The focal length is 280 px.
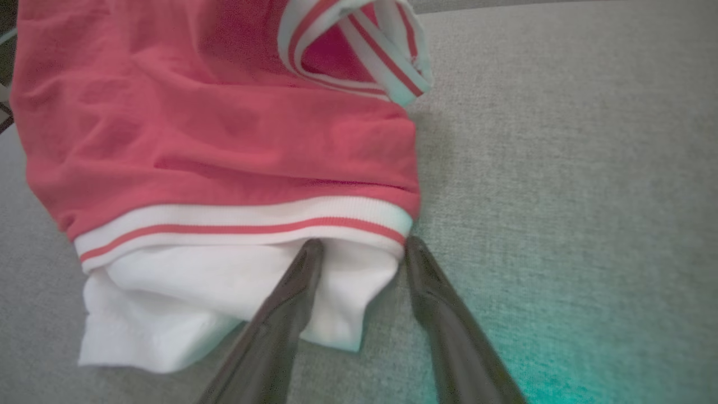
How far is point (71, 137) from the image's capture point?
0.140m

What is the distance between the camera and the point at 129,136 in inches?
5.28

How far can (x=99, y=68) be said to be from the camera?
0.147 m

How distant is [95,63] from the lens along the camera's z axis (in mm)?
148

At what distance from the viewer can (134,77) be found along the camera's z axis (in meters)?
0.141

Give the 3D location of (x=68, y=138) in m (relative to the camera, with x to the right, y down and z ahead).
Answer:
(-0.158, -0.046, 0.141)

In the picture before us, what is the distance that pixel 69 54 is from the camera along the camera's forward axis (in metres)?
0.152

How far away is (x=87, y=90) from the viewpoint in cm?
14.1

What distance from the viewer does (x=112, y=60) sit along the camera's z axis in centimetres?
14.7

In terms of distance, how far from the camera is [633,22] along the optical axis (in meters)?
0.139
